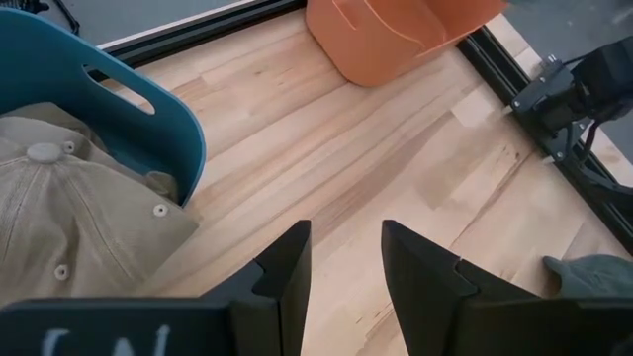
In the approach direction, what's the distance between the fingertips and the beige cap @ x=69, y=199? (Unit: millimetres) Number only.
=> 78
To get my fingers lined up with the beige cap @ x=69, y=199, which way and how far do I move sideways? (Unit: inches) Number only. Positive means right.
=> -6.3
